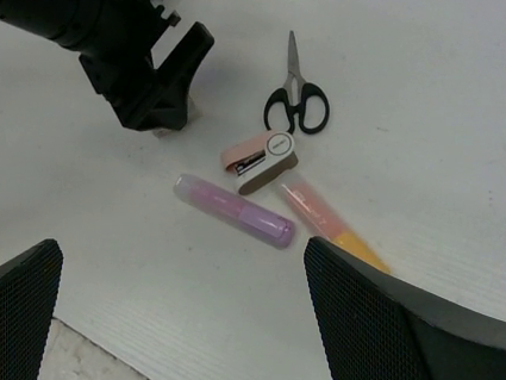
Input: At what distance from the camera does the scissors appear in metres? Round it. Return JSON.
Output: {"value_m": 0.43}
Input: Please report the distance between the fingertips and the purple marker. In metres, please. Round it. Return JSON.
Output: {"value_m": 0.25}
